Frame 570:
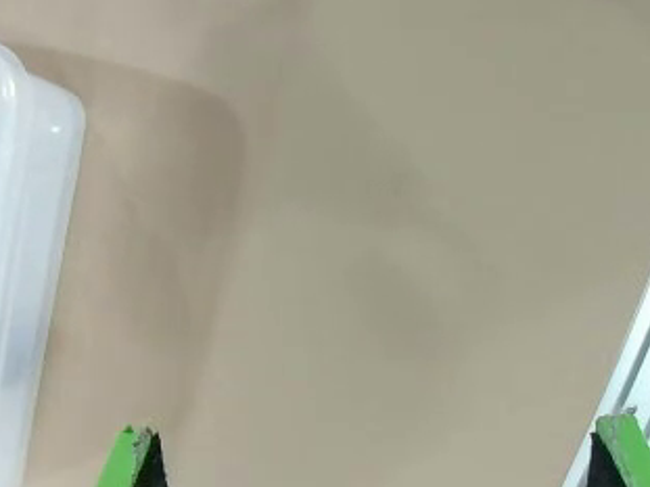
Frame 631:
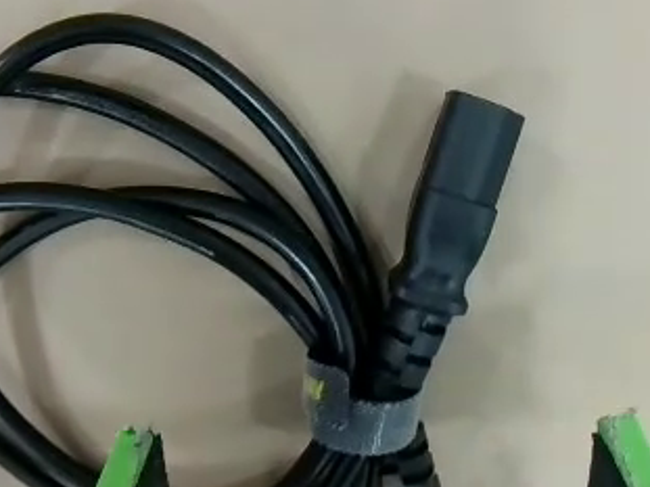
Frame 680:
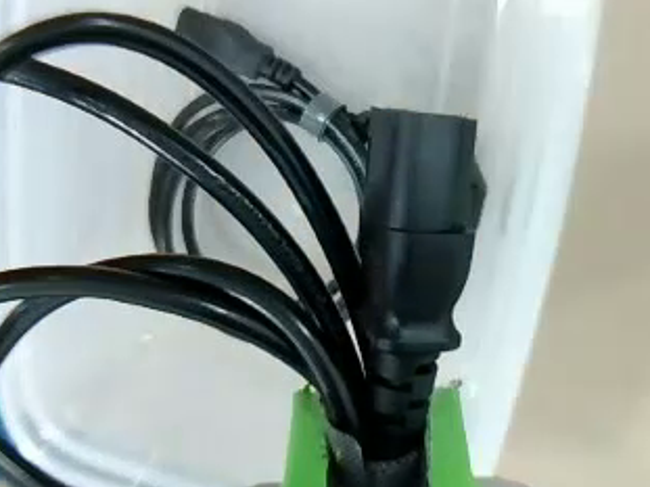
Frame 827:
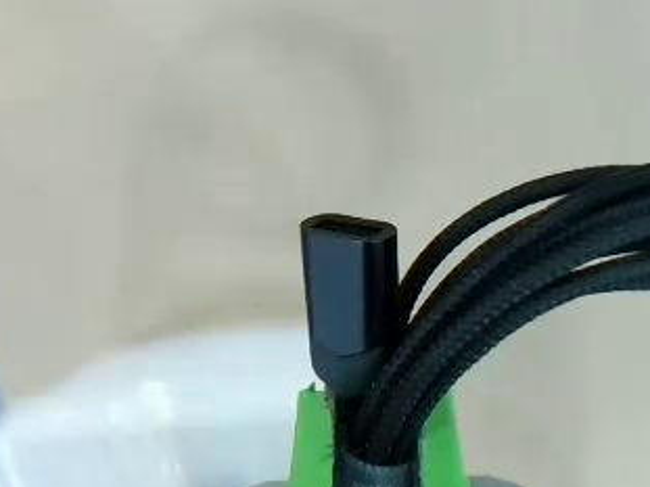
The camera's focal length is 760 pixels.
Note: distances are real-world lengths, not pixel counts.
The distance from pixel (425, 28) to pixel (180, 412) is 212 mm.
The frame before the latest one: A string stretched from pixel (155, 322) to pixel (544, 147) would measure 231 mm.
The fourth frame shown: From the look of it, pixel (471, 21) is 352 mm from the camera.
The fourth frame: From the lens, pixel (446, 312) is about 127 mm away.
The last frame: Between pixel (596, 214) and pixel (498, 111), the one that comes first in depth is pixel (596, 214).
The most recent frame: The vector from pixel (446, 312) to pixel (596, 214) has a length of 31 mm.
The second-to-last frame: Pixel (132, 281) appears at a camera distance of 139 mm.
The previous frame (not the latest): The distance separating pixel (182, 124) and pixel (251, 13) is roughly 61 mm.
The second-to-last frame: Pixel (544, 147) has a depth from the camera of 238 mm.
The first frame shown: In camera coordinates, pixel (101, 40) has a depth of 463 mm.
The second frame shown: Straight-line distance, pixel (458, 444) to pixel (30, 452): 105 mm.
